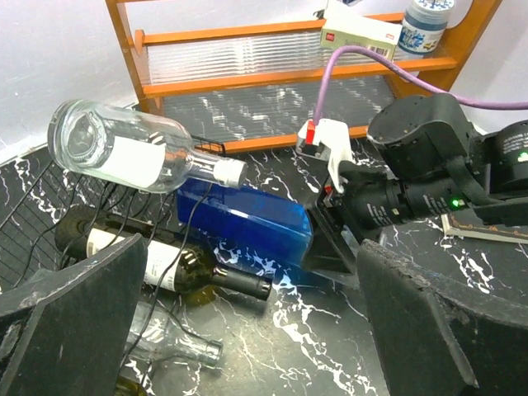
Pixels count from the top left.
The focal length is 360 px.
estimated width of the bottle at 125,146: 3.5 in
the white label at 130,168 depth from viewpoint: 16.7 in
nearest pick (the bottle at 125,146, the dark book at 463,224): The bottle
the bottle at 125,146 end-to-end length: 9.3 in
